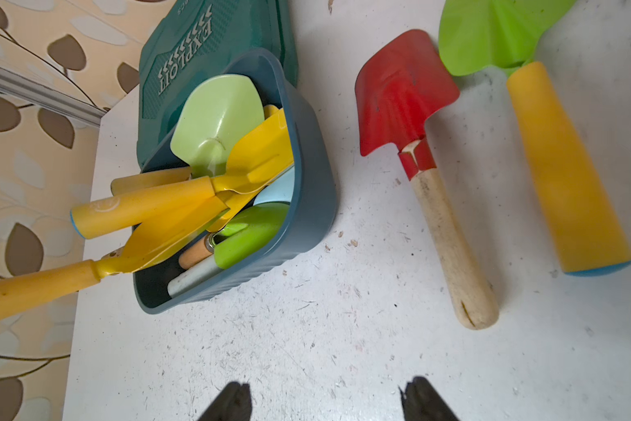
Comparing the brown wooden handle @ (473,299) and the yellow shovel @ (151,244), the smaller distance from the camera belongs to the brown wooden handle.
